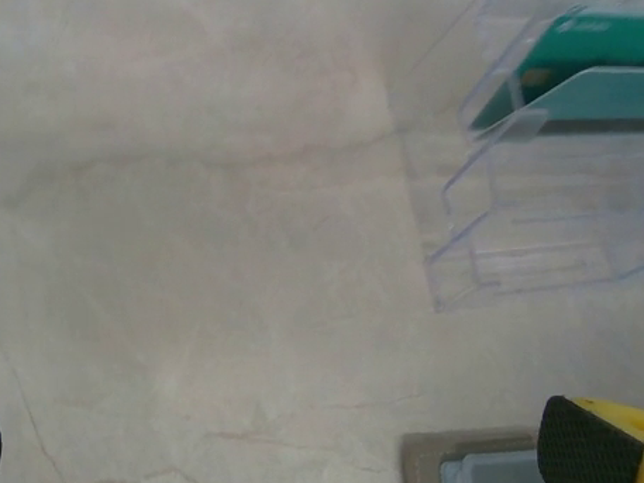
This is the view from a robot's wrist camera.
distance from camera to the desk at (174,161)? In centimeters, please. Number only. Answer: 21.8
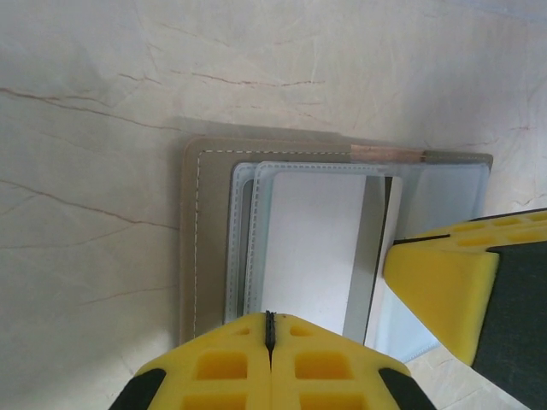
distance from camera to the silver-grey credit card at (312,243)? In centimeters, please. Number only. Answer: 11.7
